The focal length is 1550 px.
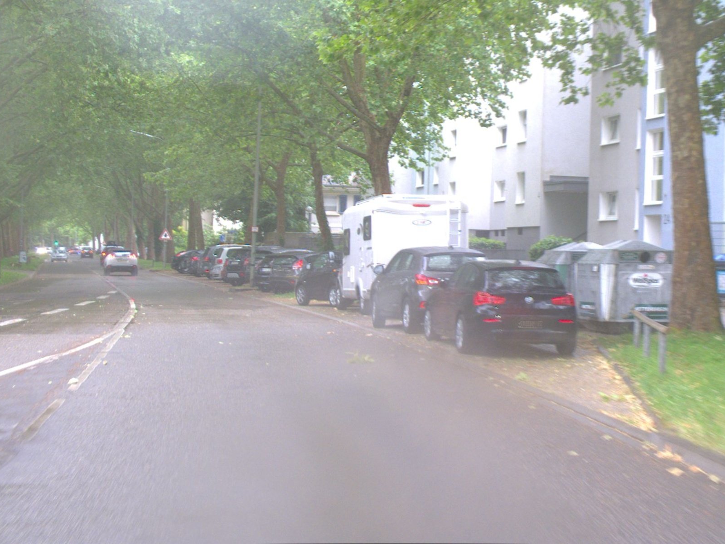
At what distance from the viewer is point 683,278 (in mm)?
26017

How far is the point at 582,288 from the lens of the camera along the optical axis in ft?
92.9

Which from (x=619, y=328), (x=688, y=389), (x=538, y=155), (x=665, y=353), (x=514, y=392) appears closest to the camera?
(x=688, y=389)

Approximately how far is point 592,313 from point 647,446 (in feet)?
50.3

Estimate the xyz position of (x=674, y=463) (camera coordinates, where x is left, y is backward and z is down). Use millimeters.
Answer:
(-2227, -11071, 1358)

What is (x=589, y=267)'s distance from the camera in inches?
1114

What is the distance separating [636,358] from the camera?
20283 mm

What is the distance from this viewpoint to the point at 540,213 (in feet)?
226

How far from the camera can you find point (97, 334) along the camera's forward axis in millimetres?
25096

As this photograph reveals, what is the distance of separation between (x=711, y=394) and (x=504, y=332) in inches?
326

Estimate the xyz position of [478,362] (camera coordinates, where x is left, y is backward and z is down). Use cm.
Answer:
(-152, -2036, 118)

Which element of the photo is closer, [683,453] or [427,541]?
[427,541]

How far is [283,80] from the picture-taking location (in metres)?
53.3

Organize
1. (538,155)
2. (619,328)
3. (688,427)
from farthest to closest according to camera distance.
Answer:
(538,155), (619,328), (688,427)

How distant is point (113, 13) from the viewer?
41.5 m

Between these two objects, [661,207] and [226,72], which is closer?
[661,207]

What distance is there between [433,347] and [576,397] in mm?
7775

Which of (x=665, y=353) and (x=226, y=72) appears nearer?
(x=665, y=353)

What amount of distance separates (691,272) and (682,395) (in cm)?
926

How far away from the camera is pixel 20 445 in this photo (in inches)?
462

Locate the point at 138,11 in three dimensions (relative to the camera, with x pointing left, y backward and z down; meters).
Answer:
(5.98, -41.57, -6.92)

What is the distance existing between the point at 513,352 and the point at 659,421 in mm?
9760

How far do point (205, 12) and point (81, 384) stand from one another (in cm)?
3152
